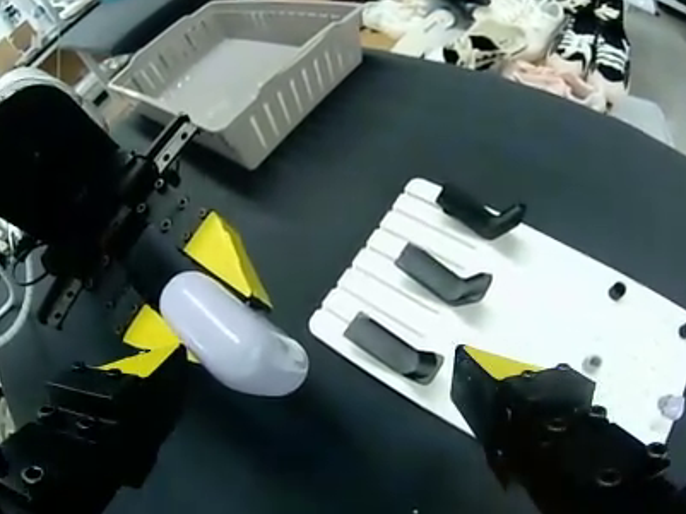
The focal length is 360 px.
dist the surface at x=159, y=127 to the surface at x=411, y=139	14.8 inches.
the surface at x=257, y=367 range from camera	3.9 inches.
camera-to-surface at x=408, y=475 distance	8.4 inches.
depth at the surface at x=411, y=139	13.5 inches.
